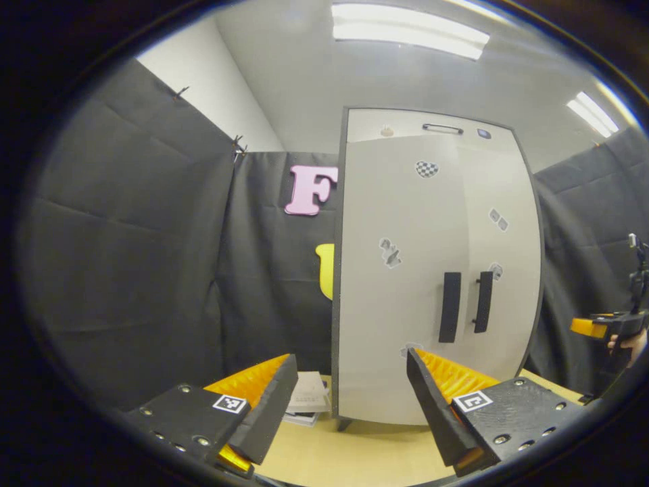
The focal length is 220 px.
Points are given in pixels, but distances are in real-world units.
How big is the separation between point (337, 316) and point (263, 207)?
0.865 meters

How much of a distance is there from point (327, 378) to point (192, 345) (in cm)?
64.8

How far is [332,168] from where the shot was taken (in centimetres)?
118.7

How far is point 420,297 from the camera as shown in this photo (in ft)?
1.289

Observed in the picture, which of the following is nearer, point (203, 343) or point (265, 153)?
point (203, 343)

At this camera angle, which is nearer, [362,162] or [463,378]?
[463,378]

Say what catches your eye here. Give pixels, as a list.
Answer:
- white shoe cabinet [426, 203]
- light wooden table [351, 453]

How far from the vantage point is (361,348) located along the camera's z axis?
42.1cm

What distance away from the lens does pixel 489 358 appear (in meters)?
0.378

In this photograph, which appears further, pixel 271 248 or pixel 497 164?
pixel 271 248

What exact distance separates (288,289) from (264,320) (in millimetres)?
217

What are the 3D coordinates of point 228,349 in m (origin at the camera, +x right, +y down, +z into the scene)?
(-0.524, 0.626, 0.936)

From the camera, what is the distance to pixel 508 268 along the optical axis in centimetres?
40.2

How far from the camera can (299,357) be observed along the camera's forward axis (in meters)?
0.956

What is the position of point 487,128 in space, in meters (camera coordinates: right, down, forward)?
(0.493, -0.413, 0.436)

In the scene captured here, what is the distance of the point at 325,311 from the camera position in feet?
3.311

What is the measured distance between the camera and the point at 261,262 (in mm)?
1057

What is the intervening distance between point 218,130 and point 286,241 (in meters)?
0.885
